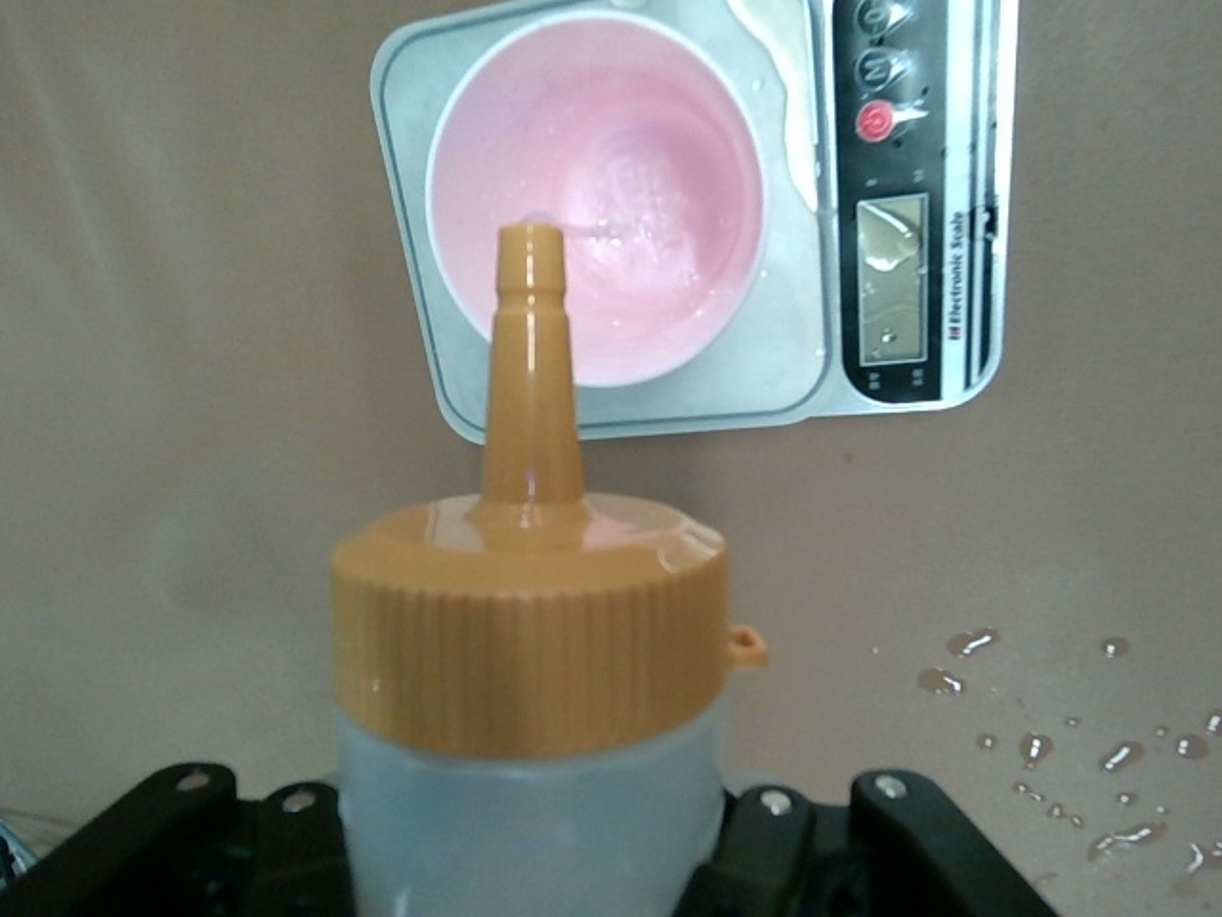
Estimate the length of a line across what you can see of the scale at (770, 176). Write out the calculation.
True span ~ 19.8 cm
Edges: (400, 220), (1005, 220)
Span in the image = 1005 - 400 = 605 px
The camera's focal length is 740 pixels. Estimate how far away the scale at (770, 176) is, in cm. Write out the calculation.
Distance = focal length * true span / span in the image = 740 * 19.8 / 605 = 24.2 cm
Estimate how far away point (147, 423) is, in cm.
35.6
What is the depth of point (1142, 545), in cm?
27.7
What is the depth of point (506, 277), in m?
0.174
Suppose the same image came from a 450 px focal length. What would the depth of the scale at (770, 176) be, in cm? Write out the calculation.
Distance = focal length * true span / span in the image = 450 * 19.8 / 605 = 14.7 cm
